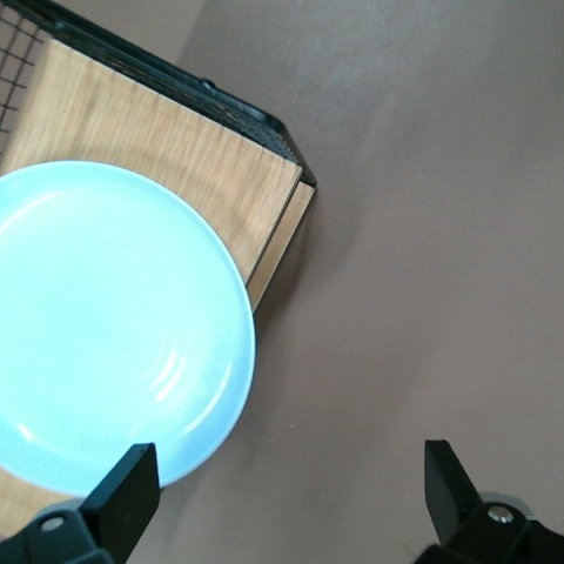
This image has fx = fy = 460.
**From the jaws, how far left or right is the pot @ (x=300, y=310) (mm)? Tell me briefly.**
I don't see a pot.

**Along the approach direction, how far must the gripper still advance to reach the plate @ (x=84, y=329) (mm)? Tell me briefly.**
Depth-wise, along the approach, the plate @ (x=84, y=329) lies in front of the fingers by 89 mm.

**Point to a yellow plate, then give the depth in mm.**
I don't see any yellow plate in this image.

